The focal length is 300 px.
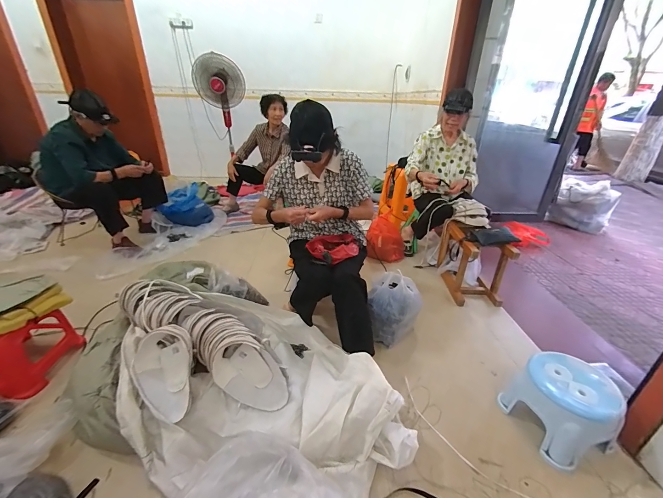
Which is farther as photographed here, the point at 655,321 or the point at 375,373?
the point at 655,321

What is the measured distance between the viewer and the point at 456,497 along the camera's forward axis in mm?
805

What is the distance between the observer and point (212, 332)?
0.934 meters

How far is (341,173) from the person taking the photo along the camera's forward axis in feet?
4.258

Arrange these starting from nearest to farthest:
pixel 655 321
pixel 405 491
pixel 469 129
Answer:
1. pixel 405 491
2. pixel 655 321
3. pixel 469 129

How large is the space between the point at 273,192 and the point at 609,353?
5.569 feet

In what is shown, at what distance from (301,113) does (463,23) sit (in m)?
1.833

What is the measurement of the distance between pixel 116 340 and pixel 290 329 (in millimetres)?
603

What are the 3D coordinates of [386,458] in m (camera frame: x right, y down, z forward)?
(0.152, 0.579, 0.826)

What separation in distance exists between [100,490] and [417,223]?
73.48 inches

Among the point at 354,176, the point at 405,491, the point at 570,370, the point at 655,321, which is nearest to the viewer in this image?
the point at 405,491

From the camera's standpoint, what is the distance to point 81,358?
100.1 centimetres

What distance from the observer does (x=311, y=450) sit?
79.4 centimetres

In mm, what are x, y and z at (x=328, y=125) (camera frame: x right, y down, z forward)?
(-12, -449, 1083)

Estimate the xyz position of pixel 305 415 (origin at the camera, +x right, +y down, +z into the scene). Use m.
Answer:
(-0.075, 0.475, 0.849)

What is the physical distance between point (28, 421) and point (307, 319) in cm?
93.2

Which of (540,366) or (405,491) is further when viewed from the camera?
(540,366)

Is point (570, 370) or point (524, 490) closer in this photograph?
point (524, 490)

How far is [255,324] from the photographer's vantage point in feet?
3.522

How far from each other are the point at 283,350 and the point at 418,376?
534 millimetres

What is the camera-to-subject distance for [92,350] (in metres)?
1.005

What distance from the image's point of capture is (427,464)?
0.868 metres

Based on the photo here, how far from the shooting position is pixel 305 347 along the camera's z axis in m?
1.196
